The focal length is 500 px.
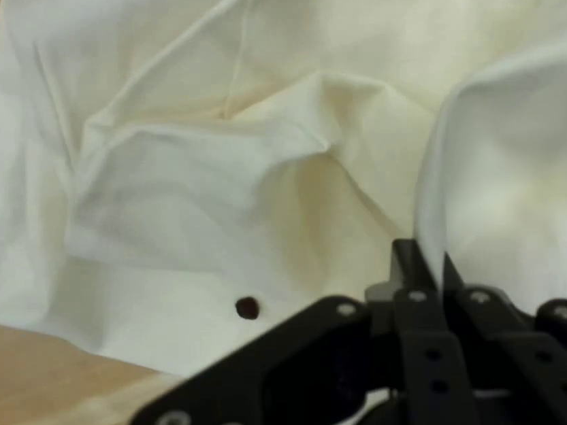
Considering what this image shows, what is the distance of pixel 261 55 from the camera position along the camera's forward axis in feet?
0.68

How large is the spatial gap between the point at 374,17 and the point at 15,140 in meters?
0.17

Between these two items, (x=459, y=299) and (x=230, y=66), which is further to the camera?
(x=230, y=66)

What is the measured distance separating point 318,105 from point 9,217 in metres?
0.15

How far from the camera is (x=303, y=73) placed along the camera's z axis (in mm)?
208

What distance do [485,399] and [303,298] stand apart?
0.469 ft

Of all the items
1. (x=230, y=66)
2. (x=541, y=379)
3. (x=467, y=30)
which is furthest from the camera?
(x=230, y=66)

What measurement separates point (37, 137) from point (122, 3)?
0.07 metres

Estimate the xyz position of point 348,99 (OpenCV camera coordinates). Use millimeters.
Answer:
(27, -46, 201)

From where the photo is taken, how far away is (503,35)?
0.18 meters

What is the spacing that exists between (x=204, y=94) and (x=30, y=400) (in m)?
0.24

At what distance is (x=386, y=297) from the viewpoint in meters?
0.14

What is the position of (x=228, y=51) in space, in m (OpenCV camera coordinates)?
(-0.022, -0.066, 0.209)

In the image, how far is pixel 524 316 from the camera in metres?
0.12

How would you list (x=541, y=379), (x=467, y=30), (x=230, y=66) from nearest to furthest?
(x=541, y=379) < (x=467, y=30) < (x=230, y=66)

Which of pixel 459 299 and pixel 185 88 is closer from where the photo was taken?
pixel 459 299

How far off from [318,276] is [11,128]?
0.15 m

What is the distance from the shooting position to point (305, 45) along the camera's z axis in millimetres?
205

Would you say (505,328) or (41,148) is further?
(41,148)

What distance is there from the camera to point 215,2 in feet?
0.68

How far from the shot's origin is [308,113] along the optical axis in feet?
0.66

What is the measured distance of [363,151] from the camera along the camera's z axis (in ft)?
0.66

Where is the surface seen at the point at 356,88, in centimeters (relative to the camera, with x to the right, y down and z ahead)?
(2.9, -5.0, 19.9)
